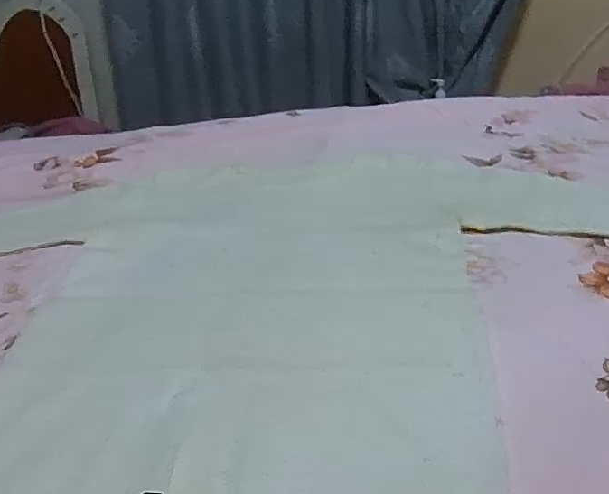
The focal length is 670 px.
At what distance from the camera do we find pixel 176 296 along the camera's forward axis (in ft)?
1.754

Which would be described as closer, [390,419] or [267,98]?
[390,419]

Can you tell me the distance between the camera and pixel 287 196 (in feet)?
2.254

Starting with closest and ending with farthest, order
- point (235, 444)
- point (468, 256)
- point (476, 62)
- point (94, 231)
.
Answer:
point (235, 444) → point (468, 256) → point (94, 231) → point (476, 62)

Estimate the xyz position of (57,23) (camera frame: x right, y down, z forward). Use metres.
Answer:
(-0.779, -0.705, 1.932)

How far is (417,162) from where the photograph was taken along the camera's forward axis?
73.9 centimetres

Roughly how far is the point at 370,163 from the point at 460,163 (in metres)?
0.099

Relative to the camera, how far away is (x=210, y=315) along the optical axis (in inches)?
19.81

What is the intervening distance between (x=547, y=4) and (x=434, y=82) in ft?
1.402

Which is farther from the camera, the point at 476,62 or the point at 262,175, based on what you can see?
the point at 476,62

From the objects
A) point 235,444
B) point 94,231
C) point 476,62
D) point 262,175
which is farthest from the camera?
point 476,62

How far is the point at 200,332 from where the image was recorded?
1.589 feet

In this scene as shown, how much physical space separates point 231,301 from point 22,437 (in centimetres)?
19.2

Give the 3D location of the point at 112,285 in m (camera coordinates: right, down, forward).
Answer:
(-0.165, 0.030, 0.563)

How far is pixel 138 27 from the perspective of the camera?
1.891 metres

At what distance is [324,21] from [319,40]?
2.29 inches

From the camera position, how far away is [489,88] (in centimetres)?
187.7

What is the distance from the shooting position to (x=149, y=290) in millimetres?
548

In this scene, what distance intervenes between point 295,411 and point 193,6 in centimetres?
169.2

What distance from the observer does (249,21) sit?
1.868 m

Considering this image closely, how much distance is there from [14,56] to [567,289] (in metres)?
1.984

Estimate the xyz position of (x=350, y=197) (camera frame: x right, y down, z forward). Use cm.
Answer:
(4.4, -4.9, 66.8)

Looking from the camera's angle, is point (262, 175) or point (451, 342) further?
point (262, 175)
